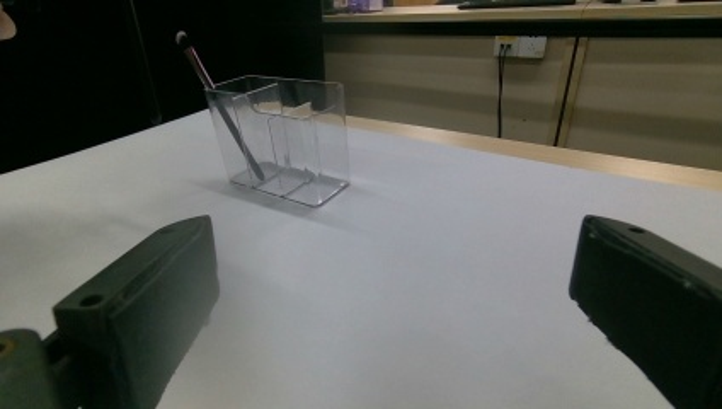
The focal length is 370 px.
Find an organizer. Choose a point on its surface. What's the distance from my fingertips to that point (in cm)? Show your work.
Where the fingertips would meet: at (389, 225), depth: about 11.2 cm
Organizer: at (293, 135), depth: about 31.2 cm
Ahead = object depth - fingertip depth = 31.2 - 11.2 = 20.0 cm
Right of the fingertips: about -6.5 cm
Down from the fingertips: about -6.4 cm
Distance = sqrt(ahead^2 + right^2 + down^2) = sqrt(20.0^2 + (-6.5)^2 + (-6.4)^2) = 22.0 cm
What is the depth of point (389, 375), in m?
0.19
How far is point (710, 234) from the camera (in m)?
0.27
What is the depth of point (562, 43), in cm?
125.2
